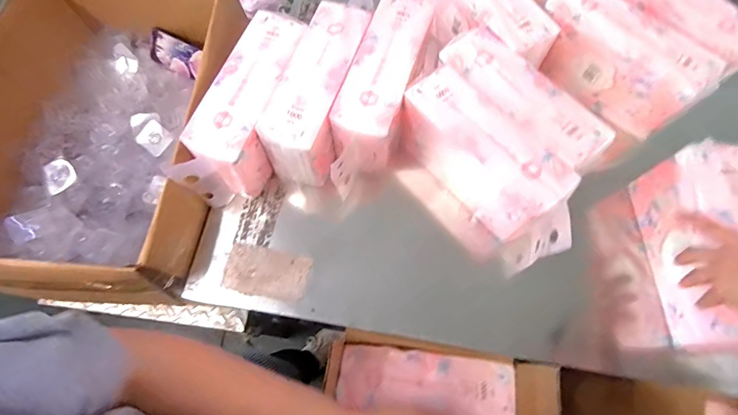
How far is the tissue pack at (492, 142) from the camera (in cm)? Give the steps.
Endpoints: (410, 86), (546, 211)
Real size ≈ 28.0 cm
Apparent size = √((546 − 410)² + (211 − 86)²) = 185 px
Focal length ≈ 390 px
Distance from the camera = focal length × real size / apparent size = 390 × 28.0 / 185 = 59.0 cm
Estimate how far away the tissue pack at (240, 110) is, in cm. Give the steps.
Endpoints: (271, 11), (226, 191)
Real size ≈ 29.7 cm
Apparent size = √((271 − 226)² + (191 − 11)²) = 186 px
Distance from the camera = focal length × real size / apparent size = 390 × 29.7 / 186 = 62.3 cm
